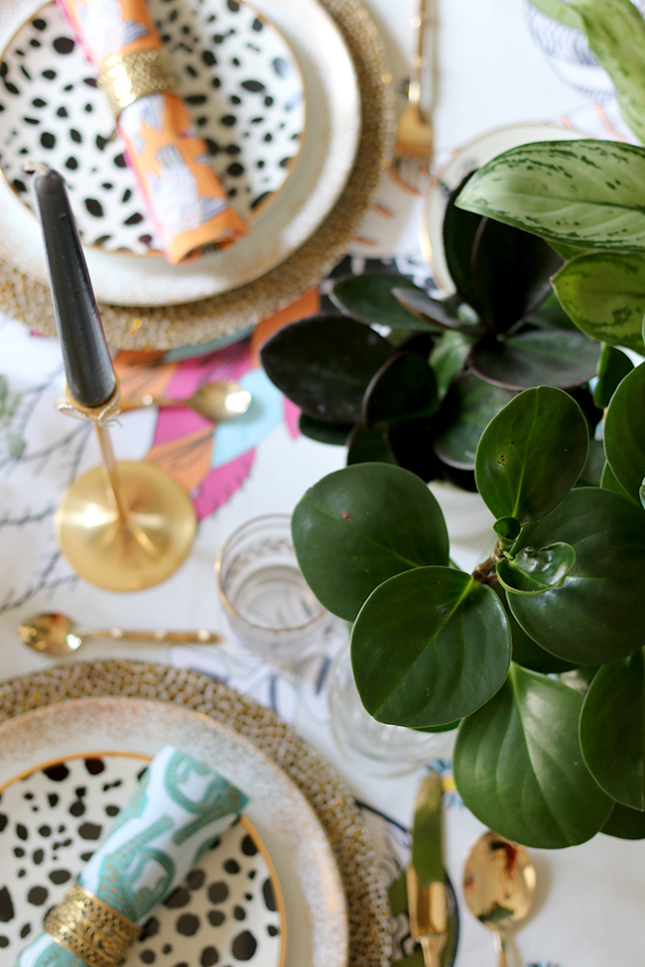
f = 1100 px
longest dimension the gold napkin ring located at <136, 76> 4.3 cm.
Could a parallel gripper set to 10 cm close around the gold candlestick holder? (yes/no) Yes.
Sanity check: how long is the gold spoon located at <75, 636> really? 11.4 cm.
